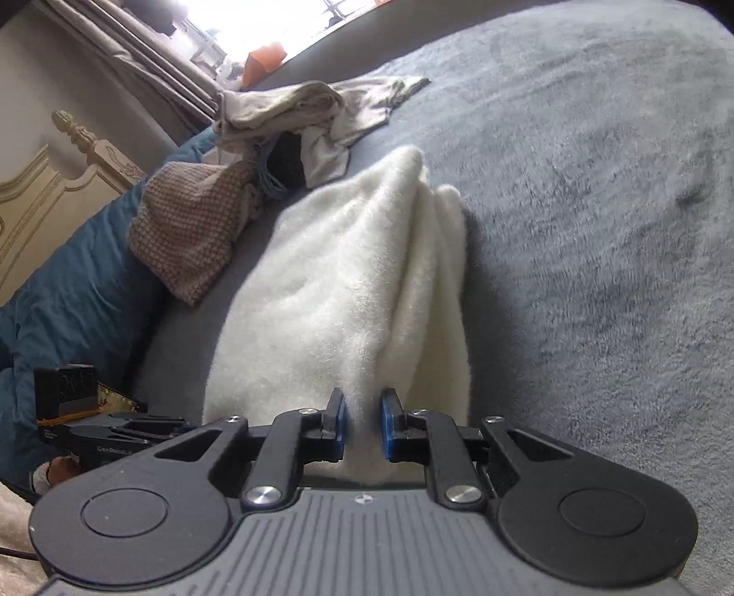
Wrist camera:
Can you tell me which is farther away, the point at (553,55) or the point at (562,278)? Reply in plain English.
Looks like the point at (553,55).
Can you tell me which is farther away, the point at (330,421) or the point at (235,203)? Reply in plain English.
Looks like the point at (235,203).
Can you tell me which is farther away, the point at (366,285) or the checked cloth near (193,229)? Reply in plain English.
Looks like the checked cloth near (193,229).
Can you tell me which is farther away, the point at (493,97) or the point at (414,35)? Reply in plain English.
Looks like the point at (414,35).
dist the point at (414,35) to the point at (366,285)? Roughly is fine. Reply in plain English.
It comes to 1496mm.
